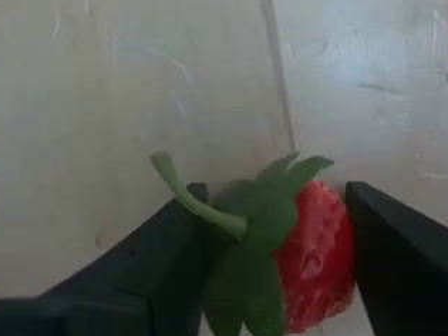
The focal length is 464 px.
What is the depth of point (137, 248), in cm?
7.2
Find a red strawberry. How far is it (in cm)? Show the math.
Location: (306, 268)
Edges: (310, 183), (321, 320)
Size in pixels = √((321 - 310)² + (320 - 183)²) = 137 px
Real size ≈ 2.8 cm
Distance = focal length × real size / size in pixels = 464 × 2.8 / 137 = 9.5 cm
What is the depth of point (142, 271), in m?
0.065
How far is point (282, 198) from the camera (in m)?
0.095
